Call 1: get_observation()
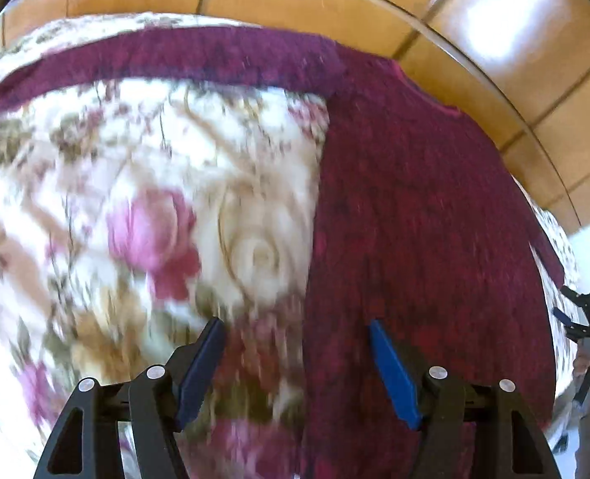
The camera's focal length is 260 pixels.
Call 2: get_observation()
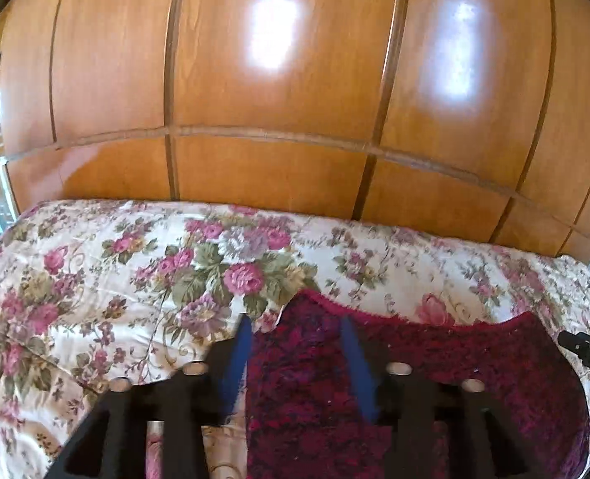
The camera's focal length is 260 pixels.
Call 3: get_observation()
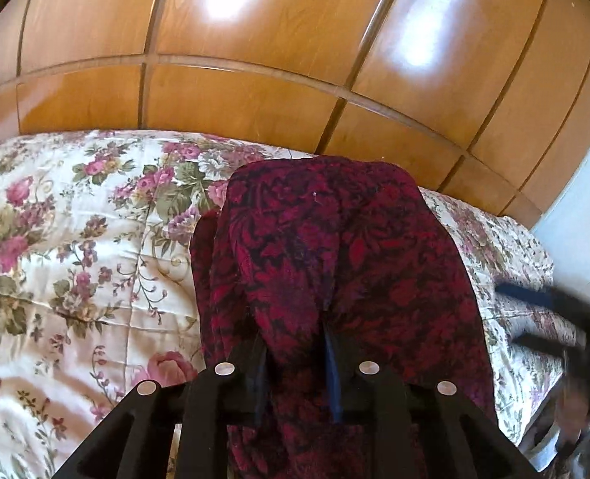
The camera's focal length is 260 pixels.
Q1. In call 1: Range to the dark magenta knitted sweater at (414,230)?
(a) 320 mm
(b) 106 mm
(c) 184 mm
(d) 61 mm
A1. (c)

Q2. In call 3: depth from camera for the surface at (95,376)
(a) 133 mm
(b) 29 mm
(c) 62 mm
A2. (a)

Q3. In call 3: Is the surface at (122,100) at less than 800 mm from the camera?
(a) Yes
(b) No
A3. (a)

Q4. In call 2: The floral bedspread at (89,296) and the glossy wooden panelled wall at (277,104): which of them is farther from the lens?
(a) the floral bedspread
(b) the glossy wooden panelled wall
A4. (b)

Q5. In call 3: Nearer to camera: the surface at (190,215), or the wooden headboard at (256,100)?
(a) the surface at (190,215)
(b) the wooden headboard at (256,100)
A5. (a)

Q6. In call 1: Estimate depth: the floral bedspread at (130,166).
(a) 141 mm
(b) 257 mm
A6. (a)

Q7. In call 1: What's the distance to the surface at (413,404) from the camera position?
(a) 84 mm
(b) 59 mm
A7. (b)

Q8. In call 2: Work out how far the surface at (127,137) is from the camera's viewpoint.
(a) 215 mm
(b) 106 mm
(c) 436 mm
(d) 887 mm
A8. (c)

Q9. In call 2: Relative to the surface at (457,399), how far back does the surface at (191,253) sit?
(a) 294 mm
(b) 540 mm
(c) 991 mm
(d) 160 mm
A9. (a)

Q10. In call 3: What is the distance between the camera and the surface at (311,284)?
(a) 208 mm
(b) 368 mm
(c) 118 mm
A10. (c)

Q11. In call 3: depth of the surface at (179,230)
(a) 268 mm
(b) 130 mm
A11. (a)

